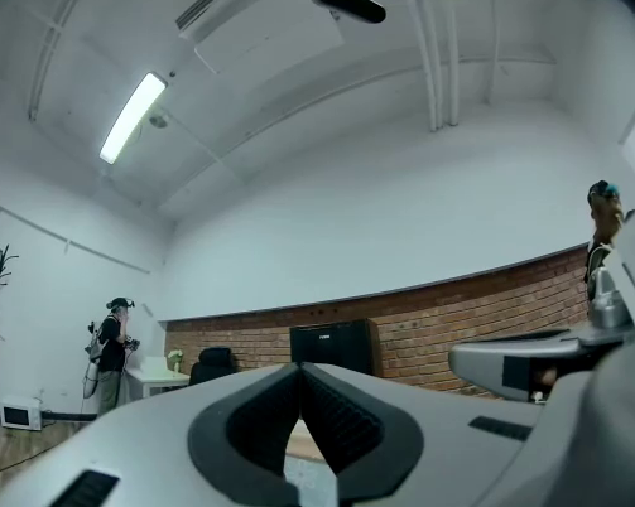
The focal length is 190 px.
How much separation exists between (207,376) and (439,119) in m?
3.101

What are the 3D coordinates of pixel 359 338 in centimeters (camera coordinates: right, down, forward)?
(19.7, 39.0, 82.2)

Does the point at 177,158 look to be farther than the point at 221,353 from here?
Yes

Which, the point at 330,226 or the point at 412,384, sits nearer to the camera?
the point at 412,384

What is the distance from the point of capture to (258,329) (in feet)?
5.143

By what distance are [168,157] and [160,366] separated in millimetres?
2652

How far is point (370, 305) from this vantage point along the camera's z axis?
130.6cm

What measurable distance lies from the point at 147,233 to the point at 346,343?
326.2 centimetres

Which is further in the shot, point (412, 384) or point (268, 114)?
point (268, 114)

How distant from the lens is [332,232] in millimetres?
1506

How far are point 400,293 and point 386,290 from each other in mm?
148

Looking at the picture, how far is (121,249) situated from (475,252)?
386.4 centimetres

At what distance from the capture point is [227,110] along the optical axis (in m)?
1.622

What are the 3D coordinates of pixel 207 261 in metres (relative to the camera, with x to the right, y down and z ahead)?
(-1.295, 0.086, 2.026)

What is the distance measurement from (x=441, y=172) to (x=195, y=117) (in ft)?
8.015

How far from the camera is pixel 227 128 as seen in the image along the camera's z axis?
1.791m

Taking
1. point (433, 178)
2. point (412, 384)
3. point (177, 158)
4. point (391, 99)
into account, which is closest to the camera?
point (412, 384)

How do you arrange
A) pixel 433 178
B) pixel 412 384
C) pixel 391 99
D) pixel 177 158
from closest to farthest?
pixel 412 384 < pixel 433 178 < pixel 391 99 < pixel 177 158

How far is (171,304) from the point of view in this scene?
6.812 feet

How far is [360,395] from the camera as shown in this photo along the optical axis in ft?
0.224

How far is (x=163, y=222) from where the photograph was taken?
262.2 centimetres

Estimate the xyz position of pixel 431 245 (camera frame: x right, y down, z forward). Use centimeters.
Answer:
(75.5, -6.1, 118.3)

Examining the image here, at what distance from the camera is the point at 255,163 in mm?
2136
